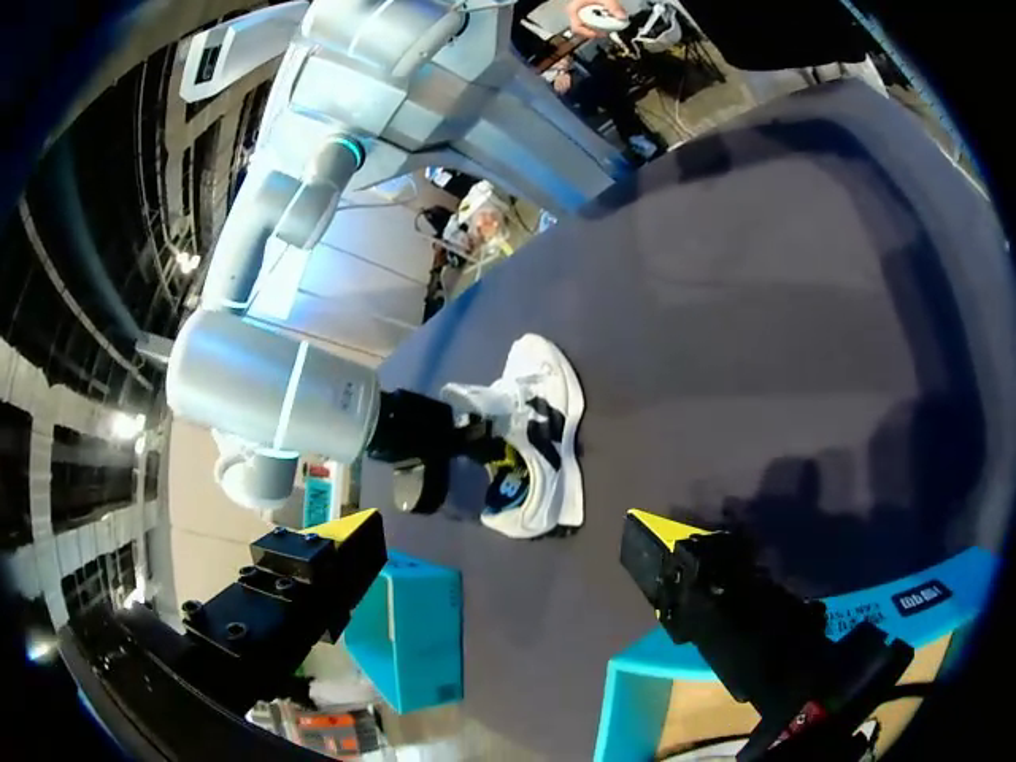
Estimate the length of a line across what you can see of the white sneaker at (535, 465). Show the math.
Real size ~ 21.0 cm
Edge pixels: (504, 370), (555, 527)
Apparent size = sqrt((555 - 504)**2 + (527 - 370)**2) = 165 px
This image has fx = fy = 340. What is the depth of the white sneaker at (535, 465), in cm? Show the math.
Depth = focal length * real size / apparent size = 340 * 21.0 / 165 = 43.3 cm
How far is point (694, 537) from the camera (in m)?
0.075
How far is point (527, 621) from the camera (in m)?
0.413
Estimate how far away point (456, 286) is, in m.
2.679
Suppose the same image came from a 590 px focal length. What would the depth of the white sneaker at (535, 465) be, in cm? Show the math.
Depth = focal length * real size / apparent size = 590 * 21.0 / 165 = 75.1 cm
